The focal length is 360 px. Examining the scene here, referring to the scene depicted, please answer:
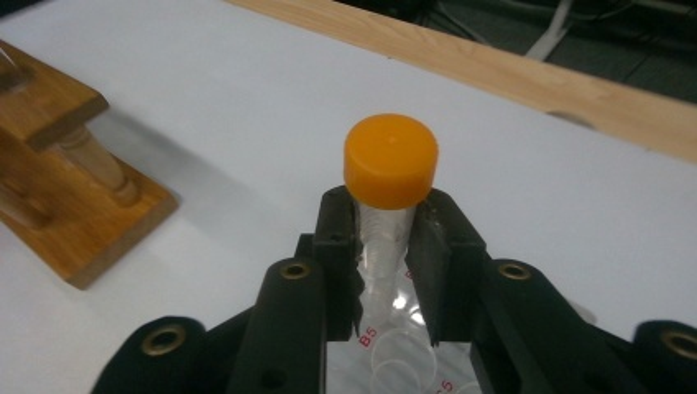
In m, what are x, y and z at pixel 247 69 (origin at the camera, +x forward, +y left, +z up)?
(0.311, 0.088, 0.111)

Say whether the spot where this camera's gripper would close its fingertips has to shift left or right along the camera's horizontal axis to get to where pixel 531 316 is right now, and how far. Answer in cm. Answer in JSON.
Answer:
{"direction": "right", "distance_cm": 2.1}

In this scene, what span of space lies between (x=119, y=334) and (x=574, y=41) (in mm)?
1749

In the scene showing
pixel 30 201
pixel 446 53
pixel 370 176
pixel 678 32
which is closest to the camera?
pixel 370 176

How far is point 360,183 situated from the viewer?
6.5 centimetres

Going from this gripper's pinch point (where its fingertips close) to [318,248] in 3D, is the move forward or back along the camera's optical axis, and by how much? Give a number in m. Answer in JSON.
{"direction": "back", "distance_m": 0.038}

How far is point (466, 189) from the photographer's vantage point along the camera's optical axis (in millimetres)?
220

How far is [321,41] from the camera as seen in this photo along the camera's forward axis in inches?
13.13

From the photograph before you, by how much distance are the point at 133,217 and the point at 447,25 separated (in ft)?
5.322

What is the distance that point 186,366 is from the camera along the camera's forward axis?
0.052 meters

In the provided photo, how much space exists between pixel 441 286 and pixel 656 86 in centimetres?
160.6

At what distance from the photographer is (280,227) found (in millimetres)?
210

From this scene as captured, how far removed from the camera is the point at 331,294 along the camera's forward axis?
0.076m

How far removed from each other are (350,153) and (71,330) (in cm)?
19.5

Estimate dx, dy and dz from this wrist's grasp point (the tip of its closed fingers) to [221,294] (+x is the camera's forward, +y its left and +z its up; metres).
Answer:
(0.074, 0.075, -0.045)

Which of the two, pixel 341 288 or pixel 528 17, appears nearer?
pixel 341 288

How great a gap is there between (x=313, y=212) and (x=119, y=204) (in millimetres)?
111

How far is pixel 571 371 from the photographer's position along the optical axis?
47 millimetres

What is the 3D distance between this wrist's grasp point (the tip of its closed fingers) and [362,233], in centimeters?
2.7

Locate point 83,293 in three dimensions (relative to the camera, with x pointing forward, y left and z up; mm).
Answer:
(190, 142, -52)

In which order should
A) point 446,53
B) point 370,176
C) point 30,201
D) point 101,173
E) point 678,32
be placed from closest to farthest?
1. point 370,176
2. point 101,173
3. point 30,201
4. point 446,53
5. point 678,32

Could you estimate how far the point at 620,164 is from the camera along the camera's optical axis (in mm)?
226

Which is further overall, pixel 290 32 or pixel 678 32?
pixel 678 32

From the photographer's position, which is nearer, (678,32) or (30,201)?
(30,201)

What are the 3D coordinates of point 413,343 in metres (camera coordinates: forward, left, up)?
(0.162, -0.030, -0.067)

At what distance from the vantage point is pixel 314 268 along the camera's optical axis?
2.75 inches

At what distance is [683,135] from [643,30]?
1.624 metres
